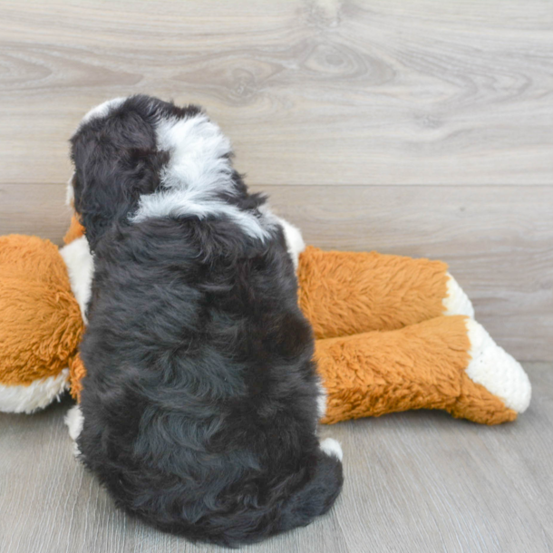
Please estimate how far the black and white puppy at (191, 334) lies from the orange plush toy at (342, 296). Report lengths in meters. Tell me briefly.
About 0.198 m.
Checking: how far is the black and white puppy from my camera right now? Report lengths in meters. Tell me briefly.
Estimated at 0.494 m.
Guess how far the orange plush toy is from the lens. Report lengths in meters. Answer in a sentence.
It's about 0.647 m away.
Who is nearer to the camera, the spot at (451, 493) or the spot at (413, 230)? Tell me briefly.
Should be the spot at (451, 493).
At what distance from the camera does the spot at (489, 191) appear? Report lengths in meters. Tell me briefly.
About 0.681 m from the camera.
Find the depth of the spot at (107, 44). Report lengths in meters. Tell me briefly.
Roughly 0.646 m.
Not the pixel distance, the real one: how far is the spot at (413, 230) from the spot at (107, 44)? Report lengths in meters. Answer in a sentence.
They're about 0.304 m apart.
